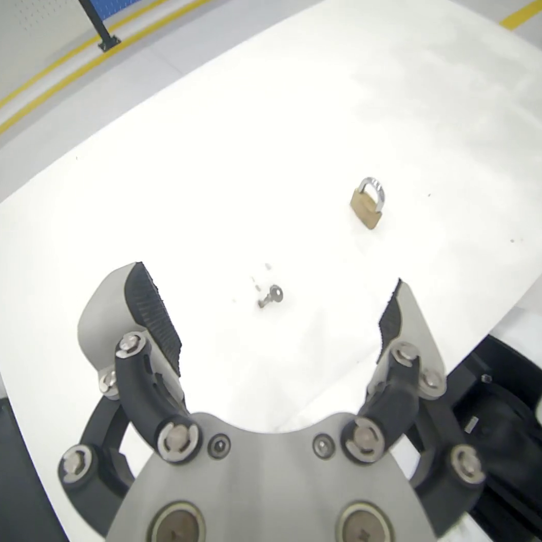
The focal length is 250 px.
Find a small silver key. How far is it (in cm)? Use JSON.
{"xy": [271, 295], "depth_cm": 29.0}
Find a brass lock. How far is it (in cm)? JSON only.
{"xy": [367, 204], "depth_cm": 28.0}
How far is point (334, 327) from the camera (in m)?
0.274
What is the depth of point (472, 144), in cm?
33.4
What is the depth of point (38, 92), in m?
1.363
